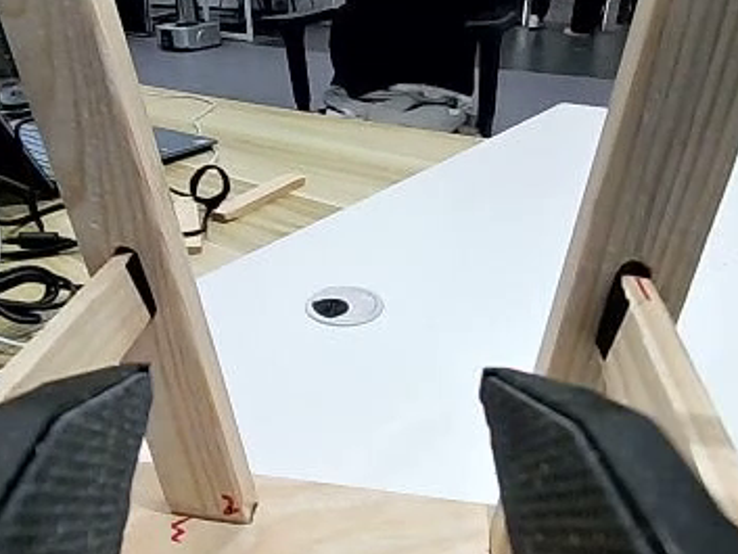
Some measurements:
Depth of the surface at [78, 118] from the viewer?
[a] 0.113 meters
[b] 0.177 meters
b
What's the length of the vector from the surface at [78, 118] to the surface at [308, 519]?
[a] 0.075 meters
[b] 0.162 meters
b
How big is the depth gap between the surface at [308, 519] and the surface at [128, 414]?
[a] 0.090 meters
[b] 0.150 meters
b
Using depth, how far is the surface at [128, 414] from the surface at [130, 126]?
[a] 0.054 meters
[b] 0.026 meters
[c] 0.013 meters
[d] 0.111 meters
d
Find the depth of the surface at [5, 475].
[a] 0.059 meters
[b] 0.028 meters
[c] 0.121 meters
a
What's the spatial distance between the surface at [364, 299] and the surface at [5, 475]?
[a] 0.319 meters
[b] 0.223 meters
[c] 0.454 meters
c
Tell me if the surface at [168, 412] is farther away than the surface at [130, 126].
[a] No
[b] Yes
b
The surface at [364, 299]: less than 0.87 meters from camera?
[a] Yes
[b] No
a
